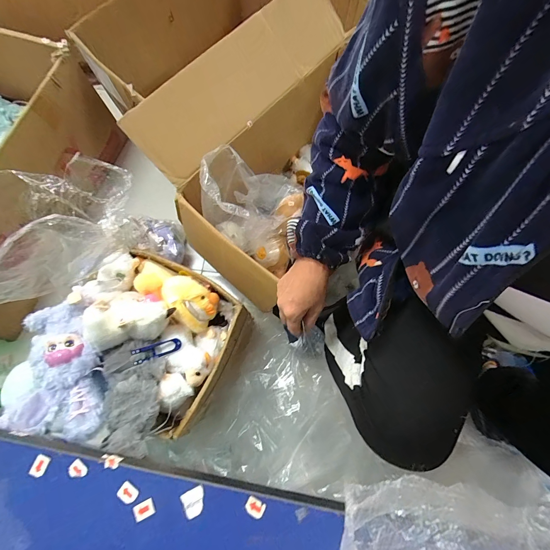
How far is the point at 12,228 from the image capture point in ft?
1.85

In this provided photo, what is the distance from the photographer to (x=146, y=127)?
0.51 meters

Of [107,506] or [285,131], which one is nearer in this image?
[107,506]

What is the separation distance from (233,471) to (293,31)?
862 mm

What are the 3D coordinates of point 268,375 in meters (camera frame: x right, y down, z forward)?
(-0.014, 0.201, 0.592)

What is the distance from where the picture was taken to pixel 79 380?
18.30 inches

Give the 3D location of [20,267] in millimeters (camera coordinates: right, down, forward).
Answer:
(-357, -11, 415)

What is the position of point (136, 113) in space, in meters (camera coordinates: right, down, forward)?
(-0.238, -0.277, 0.506)

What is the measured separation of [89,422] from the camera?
44.1cm

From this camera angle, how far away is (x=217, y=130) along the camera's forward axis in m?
0.58

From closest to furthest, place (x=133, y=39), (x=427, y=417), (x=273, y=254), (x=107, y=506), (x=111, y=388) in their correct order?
1. (x=107, y=506)
2. (x=427, y=417)
3. (x=111, y=388)
4. (x=273, y=254)
5. (x=133, y=39)

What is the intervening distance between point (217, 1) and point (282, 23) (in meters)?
0.51

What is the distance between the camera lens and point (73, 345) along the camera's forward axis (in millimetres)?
475

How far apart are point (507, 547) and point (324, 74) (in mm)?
799

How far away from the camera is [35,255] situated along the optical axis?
1.339 ft

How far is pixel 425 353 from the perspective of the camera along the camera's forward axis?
35.4 cm

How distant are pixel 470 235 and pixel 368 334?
0.467 ft

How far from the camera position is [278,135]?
70.8 cm

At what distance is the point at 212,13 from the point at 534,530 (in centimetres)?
130.6

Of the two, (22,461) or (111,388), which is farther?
(111,388)

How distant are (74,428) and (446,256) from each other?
1.732ft

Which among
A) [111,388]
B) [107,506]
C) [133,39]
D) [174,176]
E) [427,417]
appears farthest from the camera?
[133,39]

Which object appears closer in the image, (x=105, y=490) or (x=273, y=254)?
(x=105, y=490)
